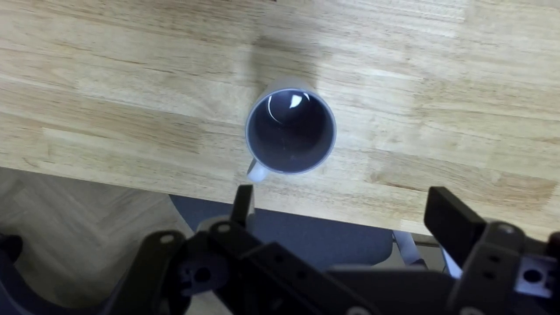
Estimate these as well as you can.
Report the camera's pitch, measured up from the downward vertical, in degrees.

23

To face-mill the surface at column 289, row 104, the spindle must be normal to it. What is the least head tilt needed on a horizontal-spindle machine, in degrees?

89

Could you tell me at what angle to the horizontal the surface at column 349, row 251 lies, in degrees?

2

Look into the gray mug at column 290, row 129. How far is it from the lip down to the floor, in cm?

12.2

